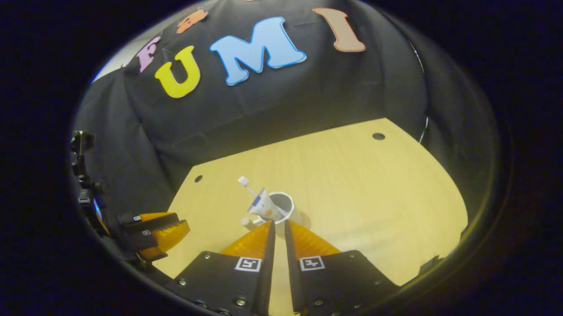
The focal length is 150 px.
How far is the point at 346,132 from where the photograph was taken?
2.071 feet

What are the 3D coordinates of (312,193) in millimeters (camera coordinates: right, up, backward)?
(93, -120, -418)

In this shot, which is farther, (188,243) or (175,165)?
(175,165)

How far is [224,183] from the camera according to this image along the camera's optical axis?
1.989ft

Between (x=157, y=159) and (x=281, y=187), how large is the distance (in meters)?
0.883

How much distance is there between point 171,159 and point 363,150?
1088 millimetres

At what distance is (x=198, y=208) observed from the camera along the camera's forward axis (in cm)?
50.3

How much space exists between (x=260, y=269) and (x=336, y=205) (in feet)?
1.113

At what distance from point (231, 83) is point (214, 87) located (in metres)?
0.091

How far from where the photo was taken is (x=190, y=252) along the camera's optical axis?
0.318 m

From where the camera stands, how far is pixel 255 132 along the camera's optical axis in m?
0.721

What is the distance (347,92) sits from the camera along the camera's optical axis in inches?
21.46

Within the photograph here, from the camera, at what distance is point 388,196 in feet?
0.960

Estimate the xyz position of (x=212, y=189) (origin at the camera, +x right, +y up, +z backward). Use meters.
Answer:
(-0.316, -0.158, -0.598)

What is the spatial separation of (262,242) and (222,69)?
27.56 inches

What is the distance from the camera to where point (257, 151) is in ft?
2.540

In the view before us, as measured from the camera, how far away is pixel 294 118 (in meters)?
0.659

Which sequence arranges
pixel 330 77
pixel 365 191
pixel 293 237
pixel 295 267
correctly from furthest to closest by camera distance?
pixel 330 77
pixel 365 191
pixel 293 237
pixel 295 267

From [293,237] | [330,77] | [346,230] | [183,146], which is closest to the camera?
[293,237]

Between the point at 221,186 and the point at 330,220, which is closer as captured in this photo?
the point at 330,220

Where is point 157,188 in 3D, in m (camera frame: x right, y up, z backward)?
(-0.938, -0.232, -0.770)

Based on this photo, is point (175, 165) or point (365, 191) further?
point (175, 165)

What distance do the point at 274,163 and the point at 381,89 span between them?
66.5 cm
